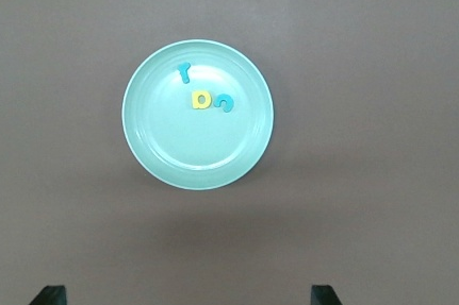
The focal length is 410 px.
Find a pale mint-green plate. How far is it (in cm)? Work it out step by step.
Location: (197, 147)
Edges: (123, 114), (273, 114)
Size in pixels = 273 - 123 = 150 px
Physical size ~ 19.8 cm
Depth = focal length * physical size / size in pixels = 410 * 19.8 / 150 = 54.1 cm
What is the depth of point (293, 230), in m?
0.584
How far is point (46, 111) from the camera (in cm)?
57.0
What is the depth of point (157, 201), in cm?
58.3
